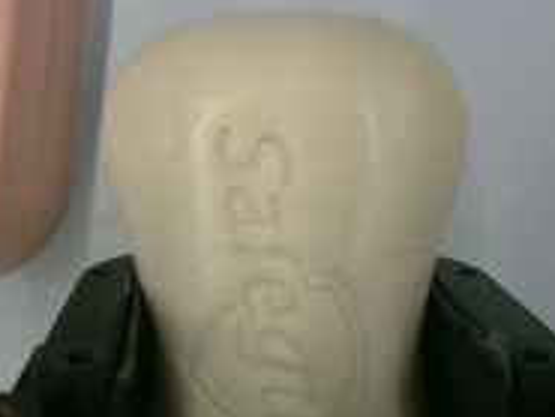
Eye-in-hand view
(1) Tell me the distance from the camera to the soap at column 286, row 271. In m, please.
Solution: ~0.075 metres
(2) Tell me the distance from the camera to the dish at column 40, row 124. In m, please.
Solution: ~0.142 metres
(3) Tell me the distance from the camera to point column 541, row 292. In m, please.
Solution: ~0.153 metres
(4) Tell me the distance from the camera to point column 445, row 10. In m, please.
Solution: ~0.162 metres
(5) Tell me the distance from the camera to point column 4, row 7. In m, please.
Solution: ~0.129 metres
(6) Tell me the distance from the camera to point column 523, row 322. In m, please.
Solution: ~0.078 metres
(7) From where this photo was taken, how far away is point column 169, row 16? In m, please.
Solution: ~0.164 metres
(8) How much distance lies between the dish at column 40, row 124 and point column 445, row 10, point to point? In m, please.
Solution: ~0.098 metres
